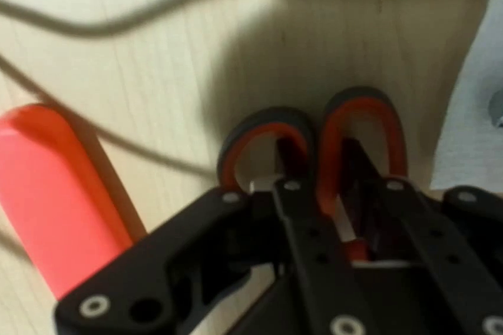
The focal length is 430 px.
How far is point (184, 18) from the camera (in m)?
0.151
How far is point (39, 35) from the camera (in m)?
0.155
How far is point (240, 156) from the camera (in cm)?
17.5
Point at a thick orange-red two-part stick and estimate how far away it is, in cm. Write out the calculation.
Position in the image: (50, 192)
Endpoints: (9, 219), (95, 172)
Size in pixels = √((95 - 9)² + (219 - 172)²) = 98 px
Physical size ≈ 3.9 cm
Distance = focal length · physical size / size in pixels = 430 · 3.9 / 98 = 17.1 cm
